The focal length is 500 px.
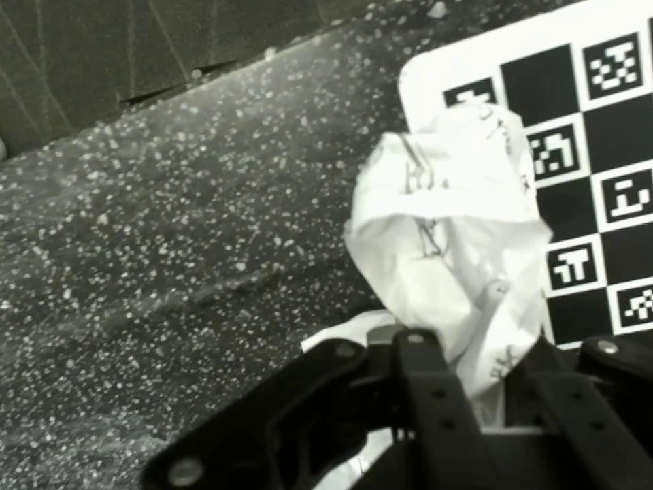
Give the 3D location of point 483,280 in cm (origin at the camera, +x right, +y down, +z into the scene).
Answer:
(3.9, 0.9, 12.3)

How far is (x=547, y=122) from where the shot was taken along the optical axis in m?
0.149

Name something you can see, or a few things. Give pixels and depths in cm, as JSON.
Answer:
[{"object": "checkered board", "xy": [630, 210], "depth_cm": 15.5}]

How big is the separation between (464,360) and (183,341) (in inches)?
5.51

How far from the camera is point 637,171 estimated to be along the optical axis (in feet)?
0.492

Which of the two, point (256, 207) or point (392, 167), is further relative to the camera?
point (256, 207)

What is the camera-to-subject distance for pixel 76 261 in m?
0.214

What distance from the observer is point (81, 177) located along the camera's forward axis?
197 mm

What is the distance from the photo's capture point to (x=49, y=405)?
0.834 ft

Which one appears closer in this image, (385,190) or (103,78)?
(385,190)

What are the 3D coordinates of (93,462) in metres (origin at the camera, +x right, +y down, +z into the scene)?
(-0.122, 0.115, 0.267)

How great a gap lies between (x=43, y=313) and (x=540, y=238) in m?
0.212

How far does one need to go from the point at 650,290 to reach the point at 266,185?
13.8cm

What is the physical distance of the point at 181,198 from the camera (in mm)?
193

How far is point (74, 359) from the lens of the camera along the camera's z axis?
238mm

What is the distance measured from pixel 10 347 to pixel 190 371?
0.289 feet

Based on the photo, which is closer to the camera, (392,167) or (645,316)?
(392,167)

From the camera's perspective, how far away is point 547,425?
0.090m
